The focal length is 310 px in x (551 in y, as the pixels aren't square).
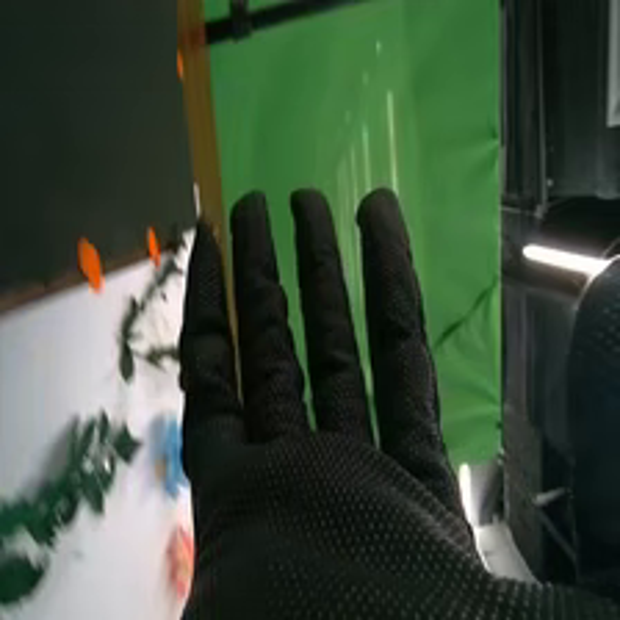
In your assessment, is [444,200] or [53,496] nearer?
[53,496]

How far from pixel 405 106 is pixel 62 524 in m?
1.400

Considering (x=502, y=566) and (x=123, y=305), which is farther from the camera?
(x=502, y=566)

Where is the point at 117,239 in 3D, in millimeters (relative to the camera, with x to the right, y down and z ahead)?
(-151, -30, 240)

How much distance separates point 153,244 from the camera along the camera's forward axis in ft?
0.959

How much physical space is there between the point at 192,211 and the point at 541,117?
3001 mm

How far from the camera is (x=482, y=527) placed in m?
3.141

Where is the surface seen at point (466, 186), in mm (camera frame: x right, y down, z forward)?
(701, -311, 1425)

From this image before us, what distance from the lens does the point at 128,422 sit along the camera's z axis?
234mm

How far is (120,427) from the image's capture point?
22.3 cm

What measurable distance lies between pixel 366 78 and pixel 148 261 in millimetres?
1206

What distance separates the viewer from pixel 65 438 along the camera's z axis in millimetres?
178

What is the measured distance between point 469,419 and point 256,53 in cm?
137.8

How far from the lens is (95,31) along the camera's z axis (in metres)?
0.234

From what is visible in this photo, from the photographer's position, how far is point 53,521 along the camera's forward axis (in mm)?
165

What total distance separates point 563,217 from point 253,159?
260.6cm

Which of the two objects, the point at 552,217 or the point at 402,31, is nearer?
the point at 402,31

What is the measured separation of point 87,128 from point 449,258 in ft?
4.845

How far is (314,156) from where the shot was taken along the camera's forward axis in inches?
51.89

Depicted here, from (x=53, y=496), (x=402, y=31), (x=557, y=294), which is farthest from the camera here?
(x=557, y=294)

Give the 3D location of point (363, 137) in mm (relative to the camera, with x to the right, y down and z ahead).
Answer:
(217, -410, 1332)

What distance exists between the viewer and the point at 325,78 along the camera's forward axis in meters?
1.287

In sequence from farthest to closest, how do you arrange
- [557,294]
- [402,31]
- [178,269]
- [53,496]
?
[557,294] > [402,31] > [178,269] > [53,496]
